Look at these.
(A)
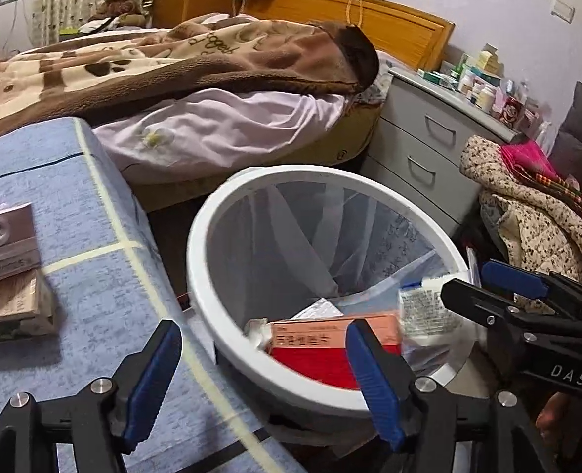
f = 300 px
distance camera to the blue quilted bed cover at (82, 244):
18.2 centimetres
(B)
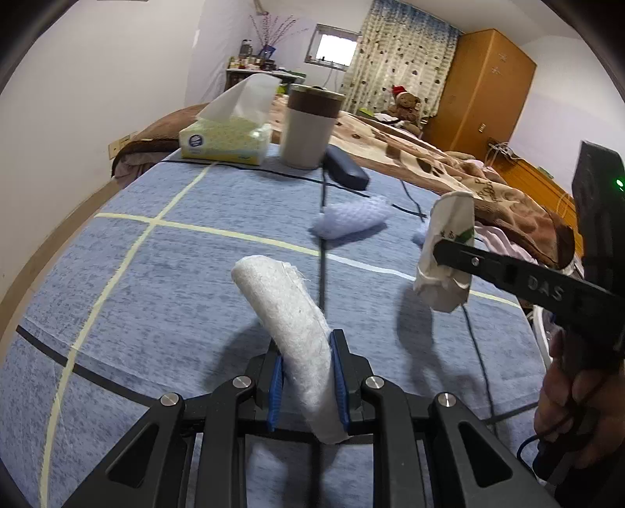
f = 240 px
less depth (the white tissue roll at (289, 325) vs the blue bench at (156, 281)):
the white tissue roll
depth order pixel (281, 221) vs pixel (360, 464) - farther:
pixel (281, 221)
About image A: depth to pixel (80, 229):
19.0 centimetres
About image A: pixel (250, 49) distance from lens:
81.8 centimetres
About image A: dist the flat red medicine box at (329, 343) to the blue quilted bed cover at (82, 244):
21.5 centimetres
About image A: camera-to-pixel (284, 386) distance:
14.5 centimetres
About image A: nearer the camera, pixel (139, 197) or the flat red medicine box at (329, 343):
the flat red medicine box at (329, 343)
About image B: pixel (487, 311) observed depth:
23.2 centimetres
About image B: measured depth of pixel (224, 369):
13.1 centimetres
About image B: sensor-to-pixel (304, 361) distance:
9.5 centimetres
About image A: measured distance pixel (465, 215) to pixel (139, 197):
80.2 centimetres
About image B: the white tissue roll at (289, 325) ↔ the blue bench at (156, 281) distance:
12.3 centimetres
